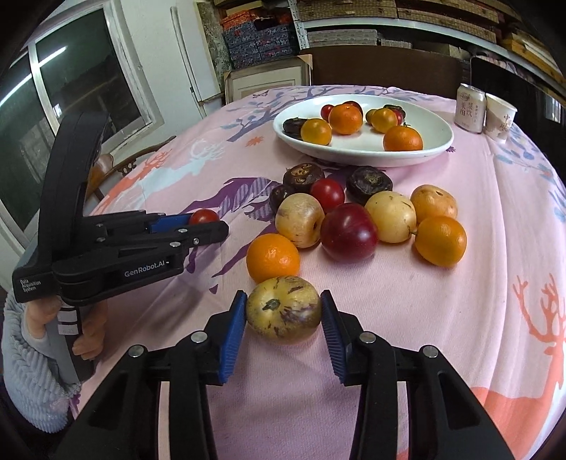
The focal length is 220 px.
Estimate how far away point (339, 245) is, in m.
0.13
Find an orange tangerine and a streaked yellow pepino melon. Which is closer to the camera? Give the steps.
Orange tangerine: at (273, 257), depth ≈ 13.5 cm
Streaked yellow pepino melon: at (283, 310), depth ≈ 10.1 cm
Compare the depths: 10.1 < 13.5
Closer: streaked yellow pepino melon
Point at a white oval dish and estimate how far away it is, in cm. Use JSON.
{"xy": [433, 138], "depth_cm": 21.8}
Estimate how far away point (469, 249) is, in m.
0.13
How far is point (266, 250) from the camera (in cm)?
13.7
